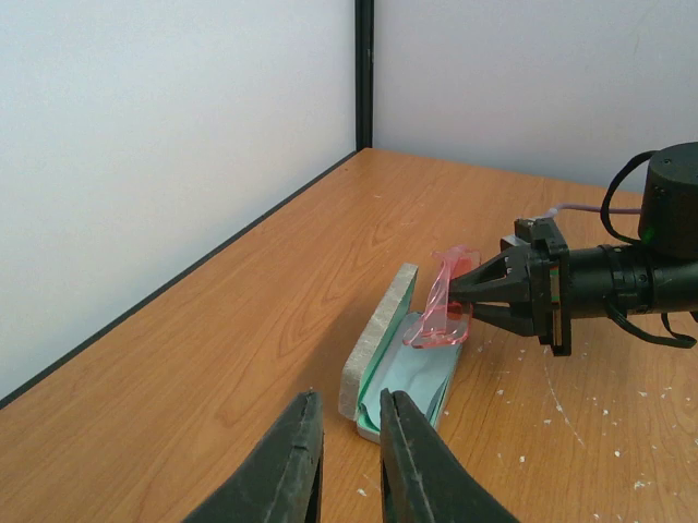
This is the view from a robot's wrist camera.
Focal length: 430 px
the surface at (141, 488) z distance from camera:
0.34m
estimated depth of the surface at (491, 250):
0.61m
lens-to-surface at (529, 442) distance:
0.36m
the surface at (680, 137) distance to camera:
0.70m
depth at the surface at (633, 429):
0.37m
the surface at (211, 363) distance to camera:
0.45m
